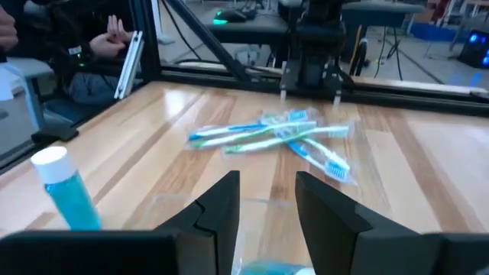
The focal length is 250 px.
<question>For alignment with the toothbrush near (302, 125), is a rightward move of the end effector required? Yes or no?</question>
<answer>Yes.</answer>
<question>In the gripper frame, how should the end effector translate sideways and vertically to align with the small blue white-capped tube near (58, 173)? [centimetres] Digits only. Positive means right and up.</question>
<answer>(-15.3, -3.5)</answer>
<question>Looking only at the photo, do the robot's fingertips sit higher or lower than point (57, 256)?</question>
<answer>Higher.</answer>
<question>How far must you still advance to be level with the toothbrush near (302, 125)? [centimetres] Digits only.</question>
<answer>25.3</answer>
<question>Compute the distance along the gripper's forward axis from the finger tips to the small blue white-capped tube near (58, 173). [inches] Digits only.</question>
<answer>2.8</answer>
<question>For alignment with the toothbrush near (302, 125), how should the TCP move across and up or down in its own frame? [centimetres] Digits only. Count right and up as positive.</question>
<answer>(7.5, -5.6)</answer>
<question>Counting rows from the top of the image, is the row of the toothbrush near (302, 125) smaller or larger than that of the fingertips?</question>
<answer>Smaller.</answer>
